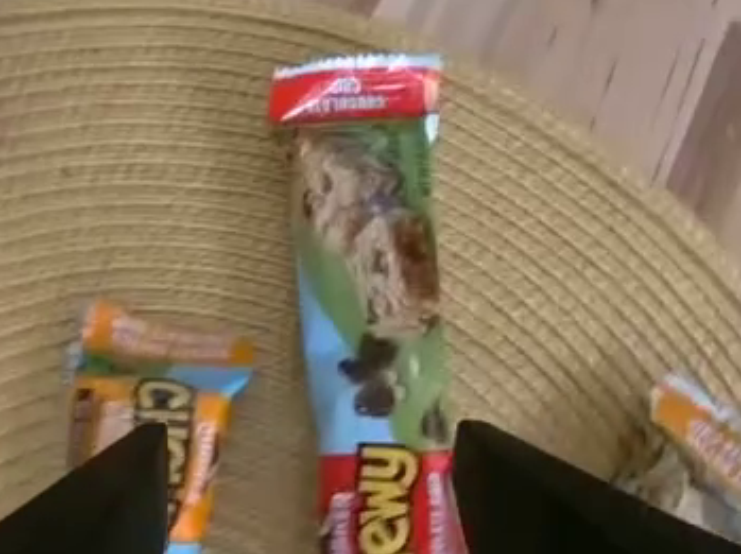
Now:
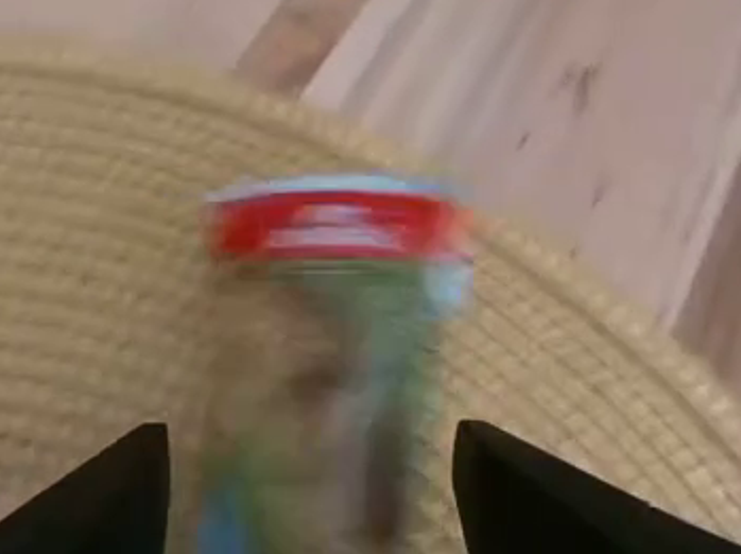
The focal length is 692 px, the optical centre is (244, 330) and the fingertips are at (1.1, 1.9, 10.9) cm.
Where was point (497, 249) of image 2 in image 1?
[535, 126]
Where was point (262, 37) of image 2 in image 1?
out of view
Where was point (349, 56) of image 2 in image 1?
out of view
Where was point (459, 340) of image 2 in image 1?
[510, 198]
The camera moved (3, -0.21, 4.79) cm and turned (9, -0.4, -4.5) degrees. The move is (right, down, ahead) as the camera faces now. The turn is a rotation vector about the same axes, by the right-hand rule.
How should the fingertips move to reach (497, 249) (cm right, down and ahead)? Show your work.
Match in image 1: (535, 126)
Lens distortion: small
Without the rotation = (535, 126) rotated by (-9, 0.4, 4.5) degrees = (542, 262)
Shift in x = 542 - 497 = 45 px
Pixels from centre = 542 - 244 = 298 px
Depth = (focal length * move right - pixels from centre * move ahead) / shift = (692 * 3 - 298 * 4.79) / 45 = (2076 - 1427.42) / 45 = 648.58 / 45 = 14.4 cm
Right of the camera = (x - centre x) * depth / focal length = (497 - 244) * 14.4 / 692 = 5.3 cm
Down from the camera = (y - centre y) * depth / focal length = (249 - 330) * 14.4 / 692 = -1.7 cm
Offset = (right, down, depth) - fingertips = (5.3, -1.7, 14.4) - (1.1, 1.9, 10.9) = (4.2, -3.6, 3.5) cm
Between the fingers? no
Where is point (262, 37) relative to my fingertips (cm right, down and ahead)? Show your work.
Match in image 1: out of view, so can't triangulate
Depth by eye ~ 15.5 cm
Right of the camera = (x - centre x) * depth / focal length = (262 - 244) * 15.5 / 692 = 0.4 cm
Down from the camera = (y - centre y) * depth / focal length = (37 - 330) * 15.5 / 692 = -6.6 cm
Offset = (right, down, depth) - fingertips = (0.4, -6.6, 15.5) - (1.1, 1.9, 10.9) = (-0.7, -8.5, 4.6) cm
Between the fingers? no
